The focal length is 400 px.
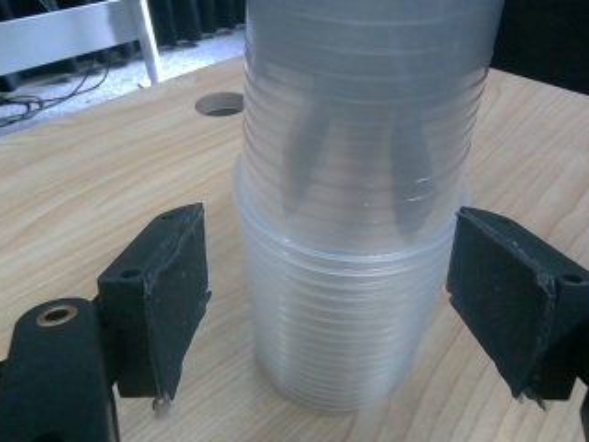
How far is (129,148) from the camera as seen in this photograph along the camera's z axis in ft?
1.017

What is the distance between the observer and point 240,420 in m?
0.158

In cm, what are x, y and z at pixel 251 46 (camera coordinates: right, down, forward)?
(-1.0, -3.8, 8.8)

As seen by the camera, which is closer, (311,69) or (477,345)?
(311,69)

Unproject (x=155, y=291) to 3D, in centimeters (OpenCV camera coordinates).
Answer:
(-2.5, 1.3, 7.1)

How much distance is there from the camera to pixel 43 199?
26.3 cm

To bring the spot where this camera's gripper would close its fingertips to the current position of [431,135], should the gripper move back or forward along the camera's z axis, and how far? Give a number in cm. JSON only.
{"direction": "back", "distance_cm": 2.6}

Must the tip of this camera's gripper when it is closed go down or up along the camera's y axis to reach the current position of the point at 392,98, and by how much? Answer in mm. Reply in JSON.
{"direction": "up", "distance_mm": 32}

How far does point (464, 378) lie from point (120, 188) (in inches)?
9.23

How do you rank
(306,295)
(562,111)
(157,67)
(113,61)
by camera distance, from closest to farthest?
(306,295) → (562,111) → (157,67) → (113,61)

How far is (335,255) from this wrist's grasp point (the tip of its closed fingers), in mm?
14

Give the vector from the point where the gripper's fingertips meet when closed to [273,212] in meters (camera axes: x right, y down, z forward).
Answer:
(-0.014, -0.010, -0.012)

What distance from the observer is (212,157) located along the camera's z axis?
299 mm

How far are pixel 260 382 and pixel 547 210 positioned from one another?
207mm

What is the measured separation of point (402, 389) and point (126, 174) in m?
0.229

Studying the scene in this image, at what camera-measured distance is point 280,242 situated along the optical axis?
10.4 centimetres

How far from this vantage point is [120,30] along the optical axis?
1476 mm

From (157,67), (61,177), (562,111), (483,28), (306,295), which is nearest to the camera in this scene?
(483,28)

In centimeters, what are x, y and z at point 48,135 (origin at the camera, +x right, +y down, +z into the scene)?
(-20.2, -7.0, 32.6)

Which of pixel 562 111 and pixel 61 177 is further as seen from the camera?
pixel 562 111

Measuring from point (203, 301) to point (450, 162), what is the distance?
0.069m

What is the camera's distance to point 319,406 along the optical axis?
0.508 ft

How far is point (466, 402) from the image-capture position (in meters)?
0.163

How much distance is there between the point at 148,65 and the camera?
1.560 meters

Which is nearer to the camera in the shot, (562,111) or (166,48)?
(562,111)

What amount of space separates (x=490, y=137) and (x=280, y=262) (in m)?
0.278

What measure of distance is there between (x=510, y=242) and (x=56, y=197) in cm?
27.5
